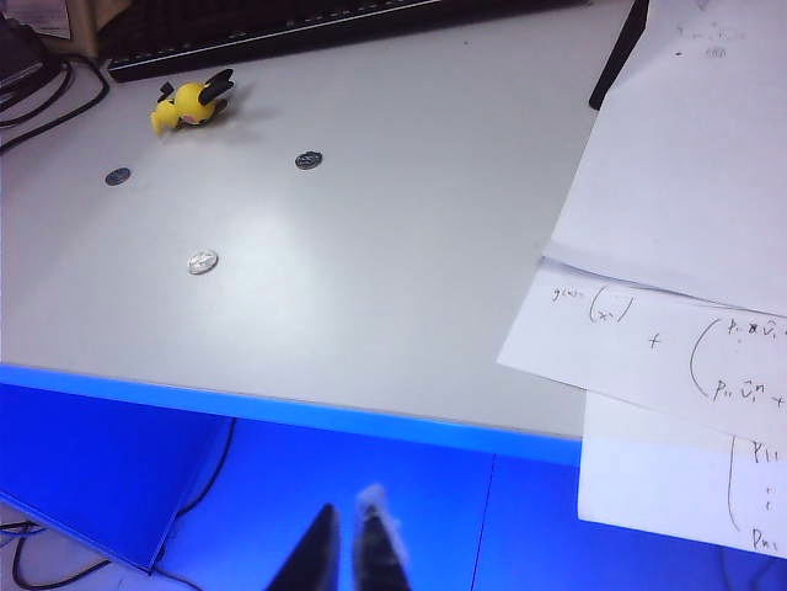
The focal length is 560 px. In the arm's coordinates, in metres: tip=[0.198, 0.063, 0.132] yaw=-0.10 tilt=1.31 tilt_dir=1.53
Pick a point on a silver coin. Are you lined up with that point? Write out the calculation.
Silver coin: at (203, 261)
Spot straight below the gripper: below the image
Offset right in the image ≈ -0.142 m
Offset up in the image ≈ 0.206 m
Image right, in the arm's axes = (cos(yaw), sin(yaw)) = (cos(-0.10), sin(-0.10)) = (0.995, -0.100)
Image up, in the arm's axes = (-sin(yaw), cos(yaw)) = (0.100, 0.995)
Move = offset right × image right + offset up × image up = -0.142 × (0.995, -0.100) + 0.206 × (0.100, 0.995) = (-0.121, 0.219) m
Target = tip + move = (0.198, 0.063) + (-0.121, 0.219) = (0.077, 0.282) m
Distance to move = √((-0.121)² + 0.219²) = 0.250 m
Lined up (within 0.02 m)? 0.250 ≥ 0.02, so no
